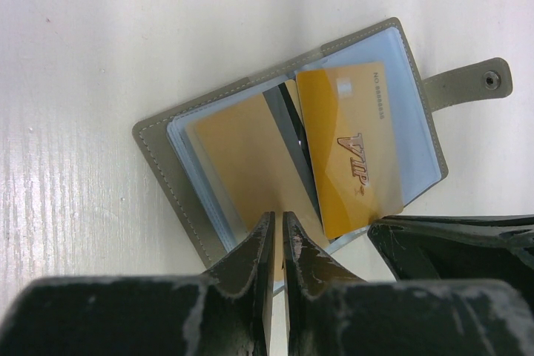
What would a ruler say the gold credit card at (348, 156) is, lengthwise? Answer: about 3.3 inches
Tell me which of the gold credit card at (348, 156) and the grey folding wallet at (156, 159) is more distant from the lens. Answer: the gold credit card
